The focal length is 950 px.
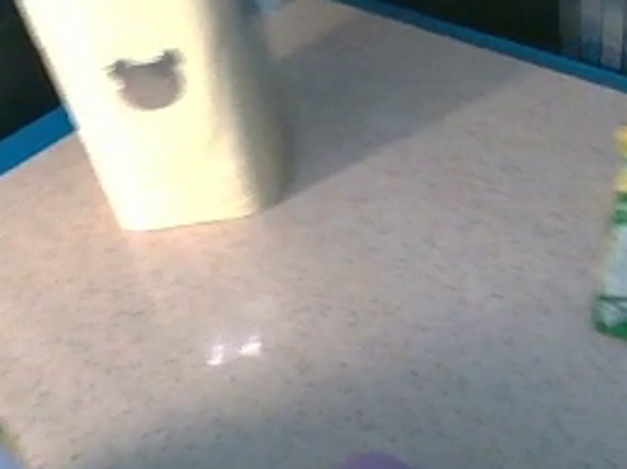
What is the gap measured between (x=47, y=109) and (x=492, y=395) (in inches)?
20.64

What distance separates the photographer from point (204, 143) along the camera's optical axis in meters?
0.613

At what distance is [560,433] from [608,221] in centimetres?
16.3

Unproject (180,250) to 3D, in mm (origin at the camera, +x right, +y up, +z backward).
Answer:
(-91, -11, -640)

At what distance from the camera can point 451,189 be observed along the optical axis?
0.638m

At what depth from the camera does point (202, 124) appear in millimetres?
603

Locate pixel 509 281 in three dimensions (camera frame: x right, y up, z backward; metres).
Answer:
(0.112, -0.028, -0.562)

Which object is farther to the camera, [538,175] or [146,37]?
[538,175]

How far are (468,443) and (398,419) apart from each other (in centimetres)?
3.9

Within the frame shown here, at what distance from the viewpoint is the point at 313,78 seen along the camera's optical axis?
2.577 feet

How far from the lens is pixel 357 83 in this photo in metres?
0.765

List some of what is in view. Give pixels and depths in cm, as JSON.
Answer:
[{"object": "knife block", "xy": [153, 78], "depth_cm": 58.3}]

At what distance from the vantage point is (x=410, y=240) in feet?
1.991

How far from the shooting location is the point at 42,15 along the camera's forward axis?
56.2 centimetres

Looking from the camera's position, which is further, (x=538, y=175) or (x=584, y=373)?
(x=538, y=175)

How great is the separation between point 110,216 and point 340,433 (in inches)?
10.87

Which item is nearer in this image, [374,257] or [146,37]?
[146,37]

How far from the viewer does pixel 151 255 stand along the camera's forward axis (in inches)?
25.36
